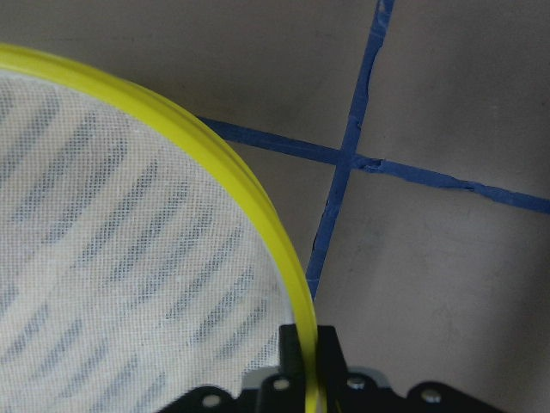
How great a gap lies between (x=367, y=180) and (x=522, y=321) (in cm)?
16.7

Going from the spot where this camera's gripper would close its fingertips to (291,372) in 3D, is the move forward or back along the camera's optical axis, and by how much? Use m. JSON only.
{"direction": "back", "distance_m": 0.038}

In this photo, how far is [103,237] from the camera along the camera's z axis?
0.542 feet

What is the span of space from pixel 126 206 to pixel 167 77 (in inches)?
3.95

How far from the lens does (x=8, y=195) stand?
6.16 inches

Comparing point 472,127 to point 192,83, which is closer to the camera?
point 192,83

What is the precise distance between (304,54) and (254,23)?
0.110 ft

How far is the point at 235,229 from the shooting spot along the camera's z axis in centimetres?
15.9

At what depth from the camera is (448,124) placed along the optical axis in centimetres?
25.7

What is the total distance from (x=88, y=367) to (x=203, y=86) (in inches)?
6.21

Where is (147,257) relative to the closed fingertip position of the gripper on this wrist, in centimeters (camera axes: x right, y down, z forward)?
(-6.6, -3.6, 0.7)

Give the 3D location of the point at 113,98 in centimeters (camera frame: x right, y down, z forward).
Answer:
(-4.9, -3.2, 12.0)

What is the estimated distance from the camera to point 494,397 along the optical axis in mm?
310

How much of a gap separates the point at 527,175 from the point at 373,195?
10.9 centimetres

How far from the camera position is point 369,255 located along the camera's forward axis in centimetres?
27.0

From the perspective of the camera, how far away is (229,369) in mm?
175

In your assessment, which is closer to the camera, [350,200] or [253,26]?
[253,26]

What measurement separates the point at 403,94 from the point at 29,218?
21.3 centimetres

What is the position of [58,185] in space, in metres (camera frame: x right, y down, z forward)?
(-0.086, -0.008, 0.158)

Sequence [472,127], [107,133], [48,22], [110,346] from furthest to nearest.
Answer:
1. [472,127]
2. [48,22]
3. [110,346]
4. [107,133]

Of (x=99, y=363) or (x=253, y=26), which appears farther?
(x=253, y=26)

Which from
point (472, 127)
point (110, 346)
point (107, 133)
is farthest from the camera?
point (472, 127)

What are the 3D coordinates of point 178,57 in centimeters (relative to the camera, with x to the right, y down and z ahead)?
(-5.6, -8.5, 22.8)

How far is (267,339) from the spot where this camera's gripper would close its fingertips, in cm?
1.9

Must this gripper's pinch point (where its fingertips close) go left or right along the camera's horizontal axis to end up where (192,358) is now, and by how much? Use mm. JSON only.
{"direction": "left", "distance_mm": 48}

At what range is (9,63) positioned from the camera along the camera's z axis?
11.3 centimetres

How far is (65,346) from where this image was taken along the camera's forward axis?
0.578 feet
